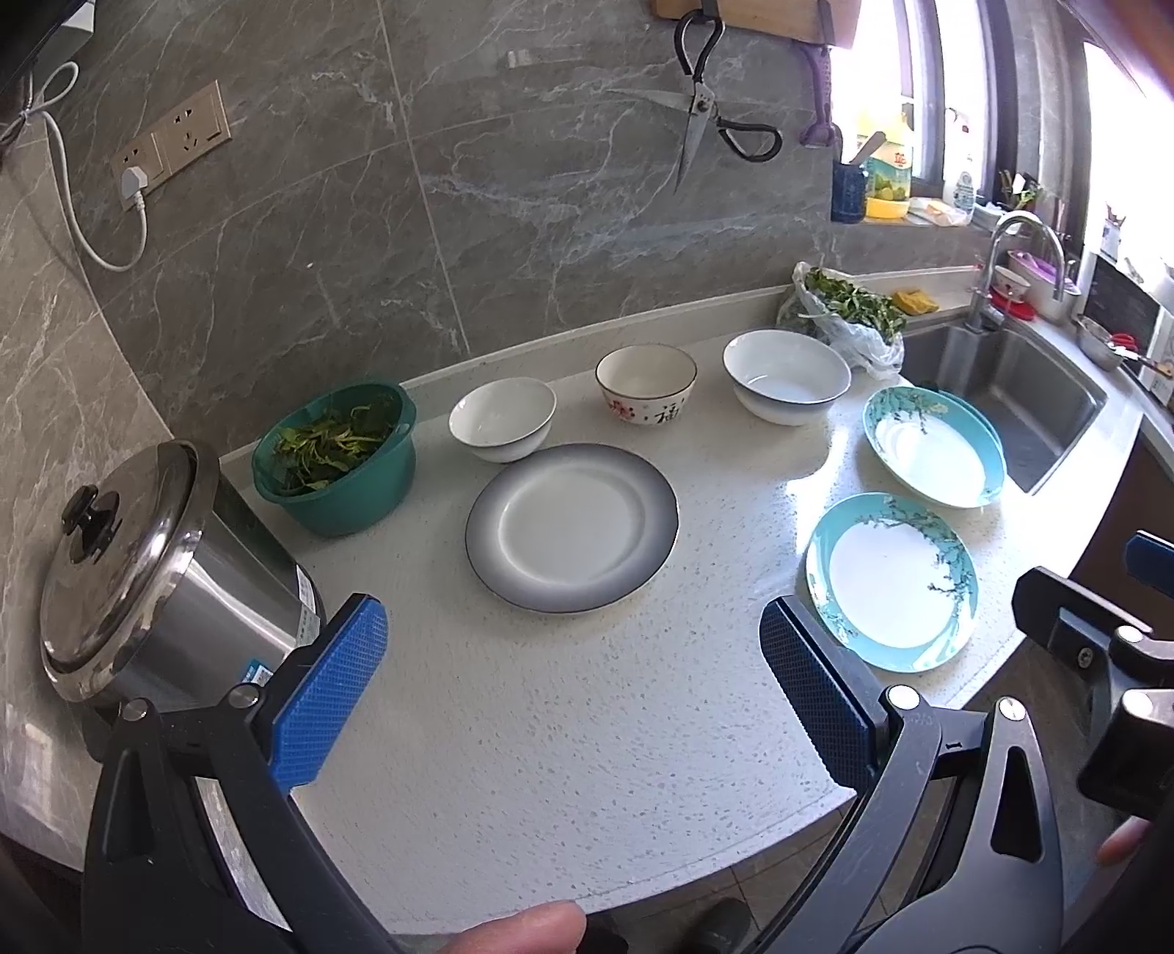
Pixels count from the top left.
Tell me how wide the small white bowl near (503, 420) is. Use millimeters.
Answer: 112 mm or so.
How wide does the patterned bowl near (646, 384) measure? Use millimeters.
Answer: It's about 112 mm across.
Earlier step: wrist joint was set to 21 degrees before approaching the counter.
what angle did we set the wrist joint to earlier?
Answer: The wrist joint was set to 21 degrees.
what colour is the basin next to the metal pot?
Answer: The basin is green.
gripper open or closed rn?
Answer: Open
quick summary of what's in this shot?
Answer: A kitchen counter with bowls, plates, leafy greens and a metal pot next to a sink, seen past black gripper jaws with blue pads.
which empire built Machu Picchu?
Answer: The Inca Empire built Machu Picchu.
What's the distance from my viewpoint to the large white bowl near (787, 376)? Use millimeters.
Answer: About 524 mm.
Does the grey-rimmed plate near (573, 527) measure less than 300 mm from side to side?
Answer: Yep.
